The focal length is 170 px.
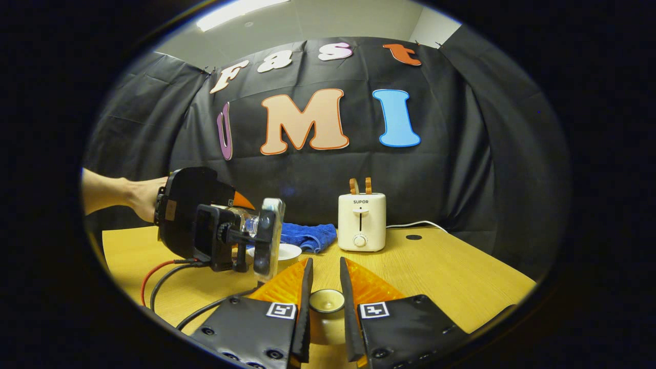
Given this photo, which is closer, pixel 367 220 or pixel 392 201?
pixel 367 220

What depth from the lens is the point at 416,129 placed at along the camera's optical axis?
551 millimetres

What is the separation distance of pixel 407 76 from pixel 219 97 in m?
1.132

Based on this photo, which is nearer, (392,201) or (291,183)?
(392,201)

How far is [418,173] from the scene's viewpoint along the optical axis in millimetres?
563

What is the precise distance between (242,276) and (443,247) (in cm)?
51.7

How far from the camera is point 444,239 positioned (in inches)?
16.41

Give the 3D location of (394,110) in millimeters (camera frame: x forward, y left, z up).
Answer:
(565, -273, 366)

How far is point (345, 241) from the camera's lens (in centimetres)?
42.0

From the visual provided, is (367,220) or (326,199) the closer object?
(367,220)

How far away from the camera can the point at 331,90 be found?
0.601 meters

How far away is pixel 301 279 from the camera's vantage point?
9.9 cm

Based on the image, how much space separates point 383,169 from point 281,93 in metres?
0.628

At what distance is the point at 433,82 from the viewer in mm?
513

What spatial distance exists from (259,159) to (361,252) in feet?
1.968

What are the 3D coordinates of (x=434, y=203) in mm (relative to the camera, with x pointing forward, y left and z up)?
(561, -427, -68)

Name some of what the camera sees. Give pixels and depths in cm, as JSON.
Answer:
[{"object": "teacup lid", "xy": [326, 301], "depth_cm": 9.0}]

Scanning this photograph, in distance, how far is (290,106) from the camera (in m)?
0.627
